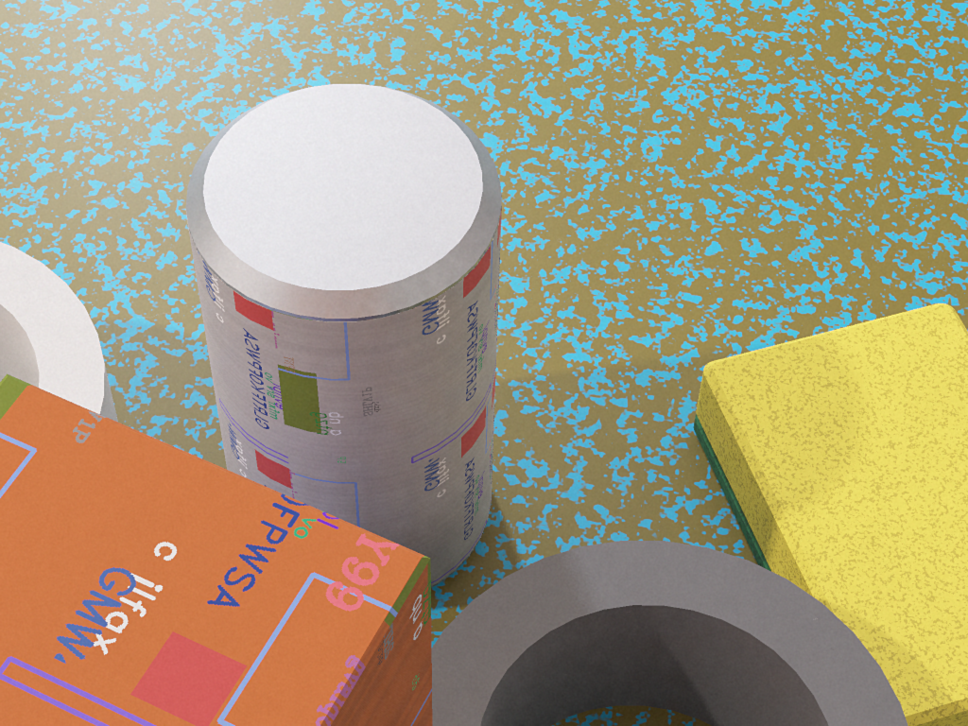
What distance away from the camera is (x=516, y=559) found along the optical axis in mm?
489

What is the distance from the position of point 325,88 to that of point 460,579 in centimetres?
13.5

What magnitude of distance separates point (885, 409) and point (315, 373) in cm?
16.0

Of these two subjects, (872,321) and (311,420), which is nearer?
(311,420)

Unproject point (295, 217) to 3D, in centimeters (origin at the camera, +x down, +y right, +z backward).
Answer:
(-3.0, -3.9, -39.5)

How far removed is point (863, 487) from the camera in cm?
47.0

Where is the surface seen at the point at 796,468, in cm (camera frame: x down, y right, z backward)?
(2.6, 7.7, -47.3)

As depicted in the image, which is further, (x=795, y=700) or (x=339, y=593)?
(x=795, y=700)

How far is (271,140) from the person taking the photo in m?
0.41

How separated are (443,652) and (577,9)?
0.26 m

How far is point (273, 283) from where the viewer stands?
0.39 meters

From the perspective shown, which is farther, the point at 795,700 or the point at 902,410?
the point at 902,410

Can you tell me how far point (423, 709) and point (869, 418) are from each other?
0.25 m

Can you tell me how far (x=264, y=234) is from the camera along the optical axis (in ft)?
1.29

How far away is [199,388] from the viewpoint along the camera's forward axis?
520mm

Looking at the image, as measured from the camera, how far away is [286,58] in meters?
0.60

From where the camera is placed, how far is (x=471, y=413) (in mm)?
434
